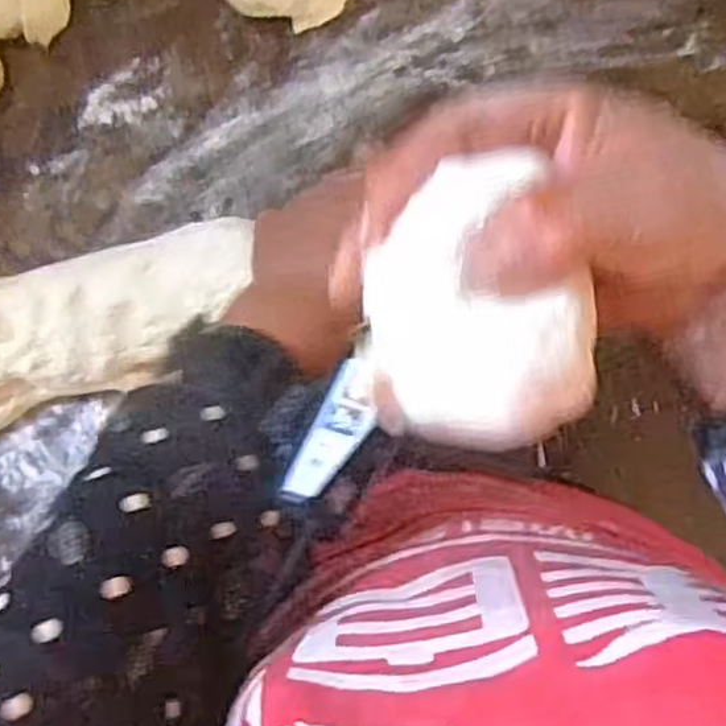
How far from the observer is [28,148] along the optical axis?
534 millimetres

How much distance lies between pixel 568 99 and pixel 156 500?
7.28 inches

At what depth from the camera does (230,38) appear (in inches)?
21.22

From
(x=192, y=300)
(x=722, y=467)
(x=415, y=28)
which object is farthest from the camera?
(x=415, y=28)

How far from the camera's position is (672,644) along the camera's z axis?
0.248 m

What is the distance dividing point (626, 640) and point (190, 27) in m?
0.448

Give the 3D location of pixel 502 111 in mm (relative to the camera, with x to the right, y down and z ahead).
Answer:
(40, -74, 256)

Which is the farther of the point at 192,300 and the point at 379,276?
the point at 192,300

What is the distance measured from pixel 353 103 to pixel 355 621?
34.7 cm

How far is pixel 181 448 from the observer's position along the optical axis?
309 mm

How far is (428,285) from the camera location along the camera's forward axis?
245 mm

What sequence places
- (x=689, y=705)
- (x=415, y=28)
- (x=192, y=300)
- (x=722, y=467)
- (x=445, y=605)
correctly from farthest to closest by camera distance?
(x=415, y=28) → (x=192, y=300) → (x=445, y=605) → (x=722, y=467) → (x=689, y=705)

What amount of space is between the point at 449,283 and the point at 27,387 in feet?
1.113

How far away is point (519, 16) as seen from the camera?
0.548m

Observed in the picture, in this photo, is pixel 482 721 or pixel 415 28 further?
pixel 415 28

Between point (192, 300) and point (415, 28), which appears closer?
point (192, 300)

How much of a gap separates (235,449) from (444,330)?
11.2cm

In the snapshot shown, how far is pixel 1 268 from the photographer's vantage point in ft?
1.721

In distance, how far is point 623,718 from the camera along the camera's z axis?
0.750 ft

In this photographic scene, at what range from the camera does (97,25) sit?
1.752ft

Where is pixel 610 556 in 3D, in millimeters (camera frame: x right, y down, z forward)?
(90, 71, 331)

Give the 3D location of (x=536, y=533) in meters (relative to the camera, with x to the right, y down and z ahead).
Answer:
(0.068, 0.069, 0.356)

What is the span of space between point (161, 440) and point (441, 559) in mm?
118
